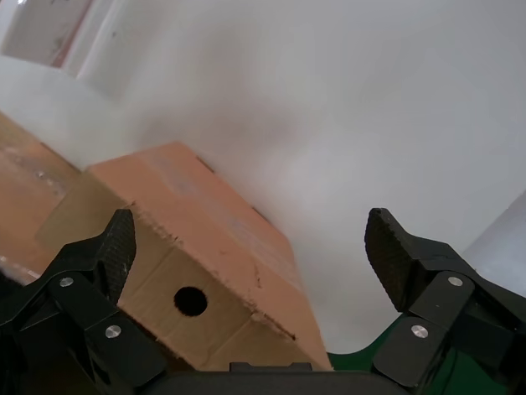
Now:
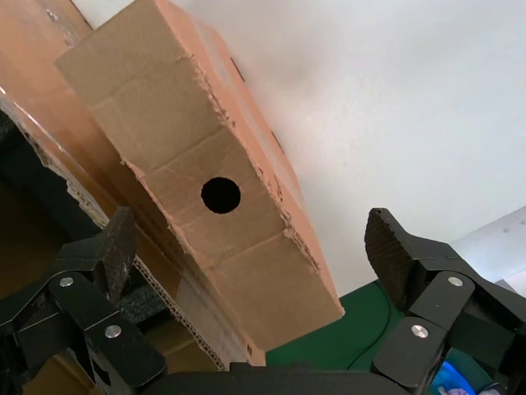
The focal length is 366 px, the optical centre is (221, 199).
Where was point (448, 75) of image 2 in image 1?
[392, 111]
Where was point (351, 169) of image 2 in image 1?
[339, 217]
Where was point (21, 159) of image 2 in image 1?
hidden
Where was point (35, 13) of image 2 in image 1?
[25, 179]
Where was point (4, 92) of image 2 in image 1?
[7, 260]
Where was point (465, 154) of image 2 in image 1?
[439, 171]
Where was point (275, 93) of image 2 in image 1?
[246, 173]
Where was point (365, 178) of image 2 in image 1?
[355, 220]
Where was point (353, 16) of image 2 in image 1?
[288, 91]
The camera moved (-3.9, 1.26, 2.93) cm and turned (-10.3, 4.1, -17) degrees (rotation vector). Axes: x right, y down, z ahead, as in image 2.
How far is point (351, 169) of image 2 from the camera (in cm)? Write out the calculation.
Same point in image 1: (339, 217)
Lens distortion: small
Without the rotation = (339, 217) rotated by (10.3, -4.1, 17) degrees = (310, 182)
Disparity in x = 310 - 351 = -41 px
Pixels from centre = 310 - 221 = 89 px
Depth = (focal length * move right - pixels from centre * move ahead) / disparity = (366 * (-3.9) - 89 * 2.93) / (-41) = (-1427.4 - 260.77) / (-41) = -1688.17 / (-41) = 41.2 cm
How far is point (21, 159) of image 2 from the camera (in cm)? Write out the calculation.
Same point in image 1: hidden, so can't triangulate
Estimated depth ~ 46.0 cm
